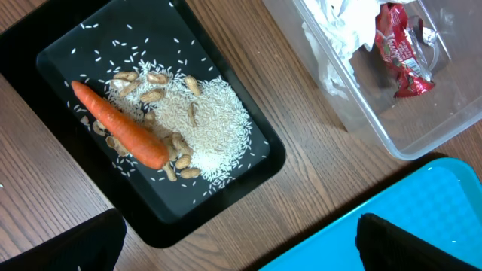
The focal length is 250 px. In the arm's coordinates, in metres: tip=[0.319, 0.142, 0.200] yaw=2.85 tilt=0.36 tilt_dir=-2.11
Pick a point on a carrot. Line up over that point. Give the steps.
Carrot: at (147, 149)
Where the gripper would land: (225, 146)
Offset right in the image ~ -0.085 m
Offset up in the image ~ 0.001 m
Image right, in the arm's axes = (cos(yaw), sin(yaw)) = (cos(2.85), sin(2.85)) = (-0.958, 0.287)
Image up, in the arm's axes = (-sin(yaw), cos(yaw)) = (-0.287, -0.958)
Move = offset right * image right + offset up * image up = -0.085 * (-0.958, 0.287) + 0.001 * (-0.287, -0.958) = (0.081, -0.025) m
New position = tip + move = (0.319, 0.142) + (0.081, -0.025) = (0.400, 0.117) m
Length of the move = sqrt(0.081**2 + (-0.025)**2) = 0.085 m
Lined up already (within 0.02 m)? 0.085 >= 0.02, so no
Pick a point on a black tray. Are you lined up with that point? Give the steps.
Black tray: at (161, 225)
Where the gripper would land: (225, 146)
Offset right in the image ~ -0.080 m
Offset up in the image ~ -0.100 m
Image right, in the arm's axes = (cos(yaw), sin(yaw)) = (cos(2.85), sin(2.85)) = (-0.958, 0.287)
Image up, in the arm's axes = (-sin(yaw), cos(yaw)) = (-0.287, -0.958)
Move = offset right * image right + offset up * image up = -0.080 * (-0.958, 0.287) + (-0.100) * (-0.287, -0.958) = (0.105, 0.073) m
New position = tip + move = (0.319, 0.142) + (0.105, 0.073) = (0.424, 0.215) m
Length of the move = sqrt(0.105**2 + 0.073**2) = 0.128 m
Lined up (within 0.02 m)? 0.128 >= 0.02, so no
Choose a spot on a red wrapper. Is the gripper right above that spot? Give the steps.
Red wrapper: at (392, 42)
Where the gripper would land: (225, 146)
Offset right in the image ~ 0.172 m
Offset up in the image ~ 0.116 m
Image right, in the arm's axes = (cos(yaw), sin(yaw)) = (cos(2.85), sin(2.85)) = (-0.958, 0.287)
Image up, in the arm's axes = (-sin(yaw), cos(yaw)) = (-0.287, -0.958)
Move = offset right * image right + offset up * image up = 0.172 * (-0.958, 0.287) + 0.116 * (-0.287, -0.958) = (-0.198, -0.062) m
New position = tip + move = (0.319, 0.142) + (-0.198, -0.062) = (0.121, 0.080) m
Length of the move = sqrt((-0.198)**2 + (-0.062)**2) = 0.207 m
Lined up (within 0.02 m)? 0.207 >= 0.02, so no
